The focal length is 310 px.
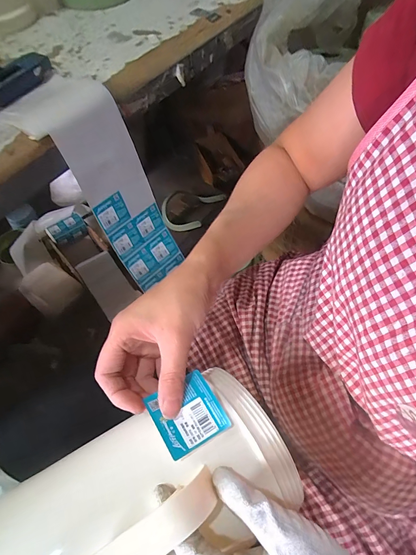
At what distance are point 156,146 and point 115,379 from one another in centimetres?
128.6

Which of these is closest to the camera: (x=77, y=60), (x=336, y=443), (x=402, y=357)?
(x=402, y=357)

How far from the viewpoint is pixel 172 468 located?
0.766 feet

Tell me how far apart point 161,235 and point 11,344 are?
21.10 inches

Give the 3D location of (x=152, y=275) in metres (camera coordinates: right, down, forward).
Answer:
(-0.111, -0.001, 0.611)

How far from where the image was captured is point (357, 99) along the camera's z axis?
27.6 centimetres

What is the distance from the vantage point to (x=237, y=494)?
21.1 centimetres

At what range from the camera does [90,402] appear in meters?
0.324

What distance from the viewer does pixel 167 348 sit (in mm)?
250

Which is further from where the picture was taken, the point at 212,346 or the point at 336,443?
the point at 212,346

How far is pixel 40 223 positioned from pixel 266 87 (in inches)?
35.27

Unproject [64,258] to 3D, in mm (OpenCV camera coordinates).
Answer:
(-472, -57, 1020)

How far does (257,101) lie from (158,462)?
1.972 feet

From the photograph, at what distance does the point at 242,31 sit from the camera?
669mm

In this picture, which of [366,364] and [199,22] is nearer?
[366,364]

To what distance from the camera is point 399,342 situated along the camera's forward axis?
0.706ft

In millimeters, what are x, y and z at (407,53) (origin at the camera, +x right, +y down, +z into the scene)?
(137, -153, 235)

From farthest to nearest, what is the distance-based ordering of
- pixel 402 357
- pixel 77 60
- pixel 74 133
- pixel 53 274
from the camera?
pixel 53 274, pixel 77 60, pixel 74 133, pixel 402 357

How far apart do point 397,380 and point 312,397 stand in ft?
0.363

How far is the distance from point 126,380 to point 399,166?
26.5cm

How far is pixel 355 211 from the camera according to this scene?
0.250 meters

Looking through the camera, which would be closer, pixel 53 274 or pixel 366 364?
pixel 366 364

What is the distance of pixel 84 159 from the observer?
452mm
